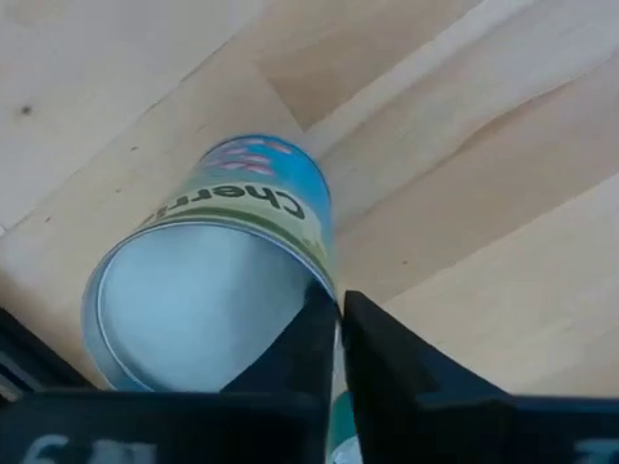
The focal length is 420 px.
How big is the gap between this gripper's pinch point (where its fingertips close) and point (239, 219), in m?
0.04

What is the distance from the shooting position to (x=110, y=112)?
0.17 metres

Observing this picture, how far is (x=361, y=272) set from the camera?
201mm

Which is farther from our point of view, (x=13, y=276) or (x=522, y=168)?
(x=13, y=276)

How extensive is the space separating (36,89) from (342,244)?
146 millimetres

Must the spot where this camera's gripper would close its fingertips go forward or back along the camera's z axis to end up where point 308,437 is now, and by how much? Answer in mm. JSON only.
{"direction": "back", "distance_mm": 73}

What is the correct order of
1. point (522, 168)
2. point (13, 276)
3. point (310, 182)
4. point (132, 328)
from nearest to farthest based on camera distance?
point (132, 328), point (310, 182), point (522, 168), point (13, 276)

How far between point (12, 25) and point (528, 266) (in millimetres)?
240

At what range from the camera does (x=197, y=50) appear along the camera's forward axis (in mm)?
160

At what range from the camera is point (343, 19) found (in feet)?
0.51

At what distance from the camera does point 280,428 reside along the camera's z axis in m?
0.04

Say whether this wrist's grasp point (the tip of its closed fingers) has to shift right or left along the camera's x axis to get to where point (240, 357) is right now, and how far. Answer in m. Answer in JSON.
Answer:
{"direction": "left", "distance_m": 0.026}

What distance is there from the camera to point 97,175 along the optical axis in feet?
0.60

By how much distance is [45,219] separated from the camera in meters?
0.19

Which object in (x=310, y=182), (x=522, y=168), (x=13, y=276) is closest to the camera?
(x=310, y=182)

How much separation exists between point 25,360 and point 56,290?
4.5cm

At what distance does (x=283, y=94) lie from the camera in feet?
0.55

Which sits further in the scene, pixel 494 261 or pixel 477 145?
pixel 494 261

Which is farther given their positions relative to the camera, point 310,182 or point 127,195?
point 127,195

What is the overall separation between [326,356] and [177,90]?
136 millimetres

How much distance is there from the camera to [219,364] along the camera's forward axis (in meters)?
0.12

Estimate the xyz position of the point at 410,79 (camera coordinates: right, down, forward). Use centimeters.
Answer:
(3.9, -5.9, 16.3)

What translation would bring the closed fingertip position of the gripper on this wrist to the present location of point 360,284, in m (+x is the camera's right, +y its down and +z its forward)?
(0.018, 0.005, 0.094)

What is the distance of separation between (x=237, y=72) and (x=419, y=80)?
0.07 metres

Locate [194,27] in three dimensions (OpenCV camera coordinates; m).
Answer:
(-0.044, -0.077, 0.157)

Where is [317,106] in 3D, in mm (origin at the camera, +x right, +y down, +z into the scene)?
(3, -50, 168)

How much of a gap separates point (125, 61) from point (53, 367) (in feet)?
0.56
